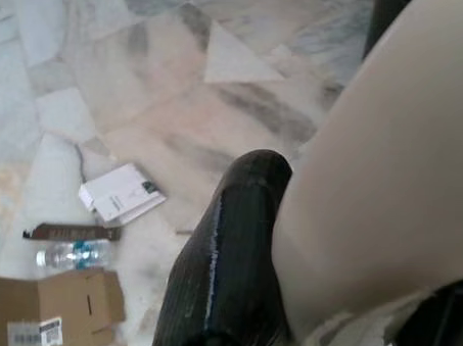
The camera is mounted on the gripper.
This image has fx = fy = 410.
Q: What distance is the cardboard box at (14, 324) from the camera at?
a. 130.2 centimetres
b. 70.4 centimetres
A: b
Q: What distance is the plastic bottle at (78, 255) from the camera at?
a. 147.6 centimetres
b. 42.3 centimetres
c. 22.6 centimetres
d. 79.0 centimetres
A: d
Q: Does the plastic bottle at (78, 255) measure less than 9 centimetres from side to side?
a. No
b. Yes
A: b
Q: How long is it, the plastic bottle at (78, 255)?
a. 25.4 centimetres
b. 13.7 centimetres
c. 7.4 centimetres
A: b
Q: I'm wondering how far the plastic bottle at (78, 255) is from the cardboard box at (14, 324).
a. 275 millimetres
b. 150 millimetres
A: b
